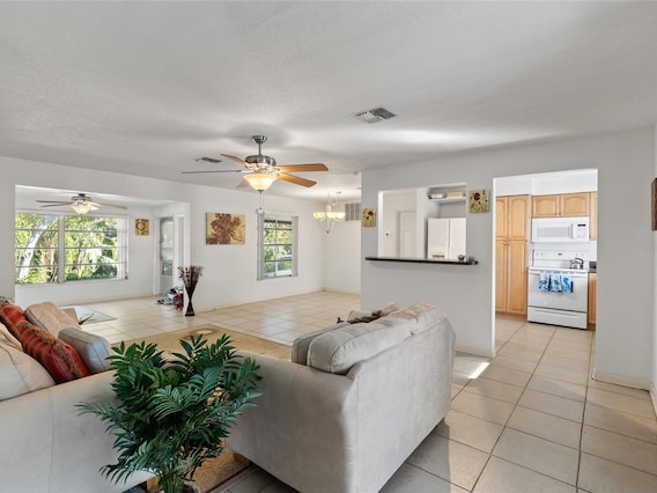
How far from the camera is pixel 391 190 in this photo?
4959 millimetres

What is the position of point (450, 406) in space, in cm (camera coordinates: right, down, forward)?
(102, 135, 287)

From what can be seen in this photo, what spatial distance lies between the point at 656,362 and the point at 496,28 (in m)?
3.22

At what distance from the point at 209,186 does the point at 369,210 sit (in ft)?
11.3

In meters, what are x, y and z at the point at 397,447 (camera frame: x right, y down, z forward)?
(0.39, 1.15, 1.93)

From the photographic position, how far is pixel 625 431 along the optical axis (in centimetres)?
259

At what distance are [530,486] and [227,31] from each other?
3044 mm

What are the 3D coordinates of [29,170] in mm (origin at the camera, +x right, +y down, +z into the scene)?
(-4078, -1032, 4347)

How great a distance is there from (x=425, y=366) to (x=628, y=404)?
222 cm

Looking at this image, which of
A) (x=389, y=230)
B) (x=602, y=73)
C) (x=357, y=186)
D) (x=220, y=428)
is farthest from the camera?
(x=389, y=230)

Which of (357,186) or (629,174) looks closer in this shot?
(629,174)

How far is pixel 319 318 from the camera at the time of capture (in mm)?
6159

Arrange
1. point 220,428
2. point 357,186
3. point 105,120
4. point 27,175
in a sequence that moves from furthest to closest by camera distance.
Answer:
1. point 357,186
2. point 27,175
3. point 105,120
4. point 220,428

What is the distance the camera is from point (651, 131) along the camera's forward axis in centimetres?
333

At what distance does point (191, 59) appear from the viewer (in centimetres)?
198

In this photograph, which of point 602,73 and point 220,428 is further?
point 602,73

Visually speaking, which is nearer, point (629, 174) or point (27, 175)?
point (629, 174)

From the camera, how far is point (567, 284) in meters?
5.42

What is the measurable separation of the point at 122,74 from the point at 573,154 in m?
4.28

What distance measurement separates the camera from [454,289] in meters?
4.42

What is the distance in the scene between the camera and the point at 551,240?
5.80m

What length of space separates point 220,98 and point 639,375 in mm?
4616

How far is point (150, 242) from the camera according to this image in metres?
8.49
